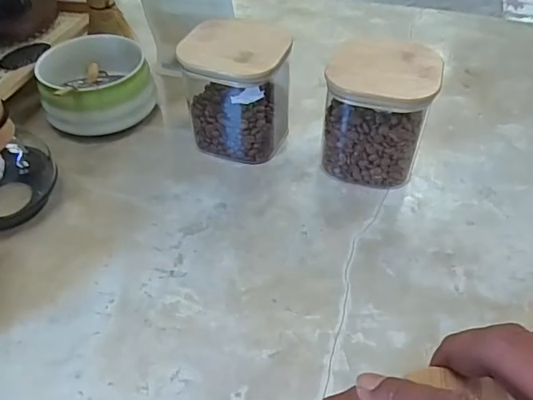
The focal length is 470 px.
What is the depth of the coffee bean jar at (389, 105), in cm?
46.5
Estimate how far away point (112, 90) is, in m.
0.50
